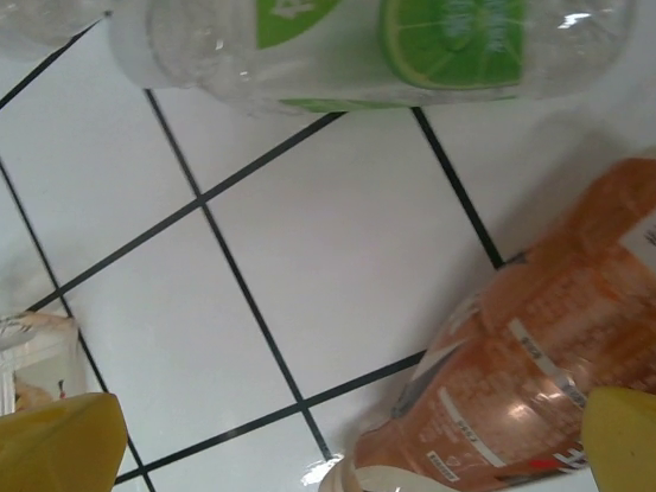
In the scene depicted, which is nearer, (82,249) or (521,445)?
(521,445)

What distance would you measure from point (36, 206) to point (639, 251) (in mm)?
262

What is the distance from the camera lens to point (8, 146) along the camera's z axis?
0.245 metres

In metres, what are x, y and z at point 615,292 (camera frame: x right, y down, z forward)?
(0.066, 0.011, 0.105)

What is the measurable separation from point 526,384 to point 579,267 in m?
0.032

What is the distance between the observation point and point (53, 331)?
0.228m

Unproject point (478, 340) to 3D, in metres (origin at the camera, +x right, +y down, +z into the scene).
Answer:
(0.042, 0.026, 0.128)

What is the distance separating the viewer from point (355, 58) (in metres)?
0.127

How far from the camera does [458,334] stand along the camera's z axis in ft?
0.447

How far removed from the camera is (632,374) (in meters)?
0.104

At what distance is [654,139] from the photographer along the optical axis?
0.488 ft

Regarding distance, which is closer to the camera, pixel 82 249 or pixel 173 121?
pixel 173 121

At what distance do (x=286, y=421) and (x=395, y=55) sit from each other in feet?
0.515

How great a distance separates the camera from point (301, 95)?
141 mm

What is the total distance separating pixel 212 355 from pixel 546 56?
17.6 centimetres

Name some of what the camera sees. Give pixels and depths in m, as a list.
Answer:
- green label (364,24): 0.122 m
- amber bottle (556,343): 0.112 m

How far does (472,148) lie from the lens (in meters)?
0.168

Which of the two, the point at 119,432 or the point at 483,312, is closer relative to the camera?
the point at 119,432
